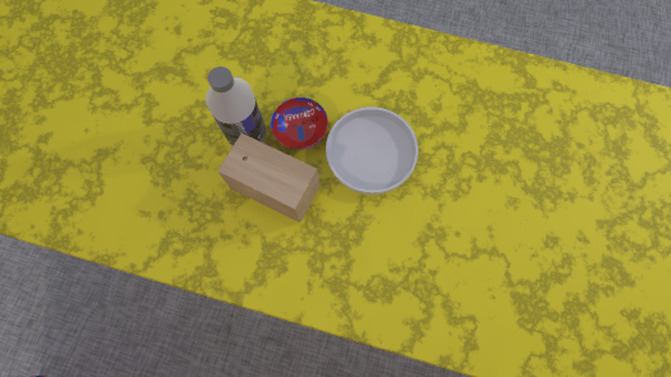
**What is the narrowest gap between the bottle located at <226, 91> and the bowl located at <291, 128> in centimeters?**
1.0 centimeters

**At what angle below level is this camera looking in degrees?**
73°

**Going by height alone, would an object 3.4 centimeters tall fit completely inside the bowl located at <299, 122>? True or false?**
false

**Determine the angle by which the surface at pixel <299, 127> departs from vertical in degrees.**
90°

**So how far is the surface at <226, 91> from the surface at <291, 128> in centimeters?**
16.7 centimeters

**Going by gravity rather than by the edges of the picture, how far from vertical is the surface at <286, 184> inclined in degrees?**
90°

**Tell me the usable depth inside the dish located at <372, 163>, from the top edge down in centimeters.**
2.0 centimeters

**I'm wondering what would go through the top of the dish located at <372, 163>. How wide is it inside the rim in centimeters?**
13.2 centimeters

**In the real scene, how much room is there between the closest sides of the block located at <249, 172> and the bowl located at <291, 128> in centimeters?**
2.5 centimeters

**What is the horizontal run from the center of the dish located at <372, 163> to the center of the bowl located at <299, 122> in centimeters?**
11.8 centimeters

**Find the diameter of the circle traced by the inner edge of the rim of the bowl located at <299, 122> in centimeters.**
8.5 centimeters

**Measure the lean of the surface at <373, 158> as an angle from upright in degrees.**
90°

